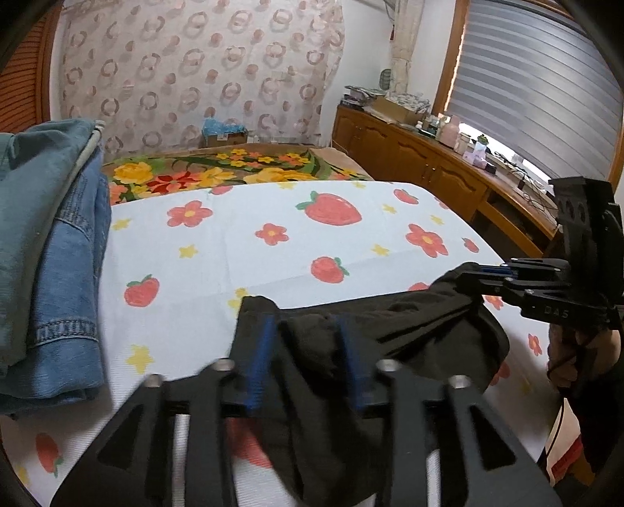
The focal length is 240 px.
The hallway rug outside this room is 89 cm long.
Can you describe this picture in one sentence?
A robot gripper is over a dark piece of clothing on a white cloth printed with strawberries and flowers, with folded denim on the left and wooden furniture by a window behind.
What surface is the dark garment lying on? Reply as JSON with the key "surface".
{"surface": "white cloth with a strawberry and flower print"}
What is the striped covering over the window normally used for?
It is used to block or let in light and give privacy.
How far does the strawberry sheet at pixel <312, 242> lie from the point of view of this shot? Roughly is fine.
10 in
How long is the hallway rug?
89 cm
